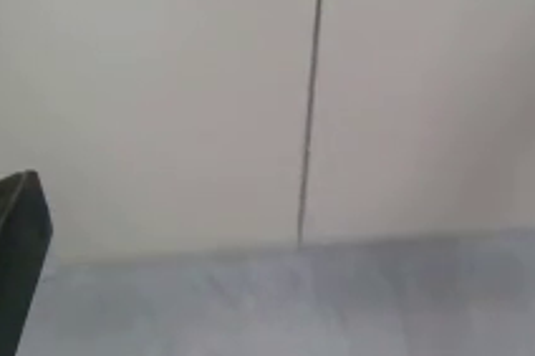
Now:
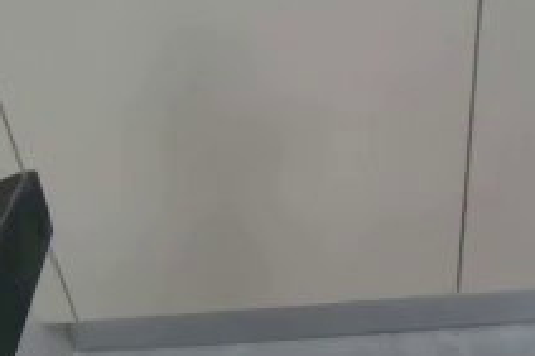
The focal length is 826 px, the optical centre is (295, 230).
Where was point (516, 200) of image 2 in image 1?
[353, 184]
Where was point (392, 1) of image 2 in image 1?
[209, 37]
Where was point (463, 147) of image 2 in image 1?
[296, 149]
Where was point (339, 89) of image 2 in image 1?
[157, 109]
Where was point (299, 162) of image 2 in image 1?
[120, 165]
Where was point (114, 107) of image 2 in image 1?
out of view
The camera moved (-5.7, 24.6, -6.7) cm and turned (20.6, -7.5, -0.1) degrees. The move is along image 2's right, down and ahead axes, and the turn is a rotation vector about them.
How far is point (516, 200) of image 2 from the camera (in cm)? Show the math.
Same point in image 1: (353, 184)
Lens distortion: small
Corrected for the turn = (353, 184) rotated by (-20.6, 7.5, 0.1) degrees = (470, 492)
Parallax in y = 492 - 200 = 292 px
Pixels from centre = 492 - 230 = 262 px
Depth = (focal length · move down - pixels from centre · move ahead) / parallax = (826 · 24.6 - 262 · (-6.7)) / 292 = (20319.6 - (-1755.4)) / 292 = 22075 / 292 = 75.6 cm
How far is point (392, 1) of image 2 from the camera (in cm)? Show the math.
Same point in image 1: (209, 37)
Lens distortion: small
Corrected for the turn = (209, 37) rotated by (-20.6, 7.5, 0.1) degrees = (319, 339)
Parallax in y = 339 - 1 = 338 px
Pixels from centre = 339 - 230 = 109 px
Depth = (focal length · move down - pixels from centre · move ahead) / parallax = (826 · 24.6 - 109 · (-6.7)) / 338 = (20319.6 - (-730.3)) / 338 = 21049.9 / 338 = 62.3 cm
